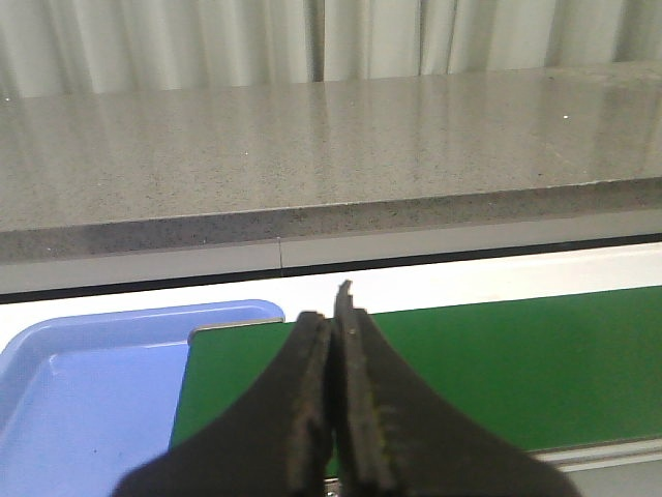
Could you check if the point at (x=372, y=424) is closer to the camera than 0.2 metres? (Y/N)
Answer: Y.
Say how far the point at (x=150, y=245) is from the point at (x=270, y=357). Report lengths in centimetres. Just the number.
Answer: 25.6
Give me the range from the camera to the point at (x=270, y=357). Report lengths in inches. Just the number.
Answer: 15.7
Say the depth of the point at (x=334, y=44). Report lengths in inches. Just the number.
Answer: 44.5
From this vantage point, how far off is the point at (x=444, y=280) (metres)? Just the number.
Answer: 0.605
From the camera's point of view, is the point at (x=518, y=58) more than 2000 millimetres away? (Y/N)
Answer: N.
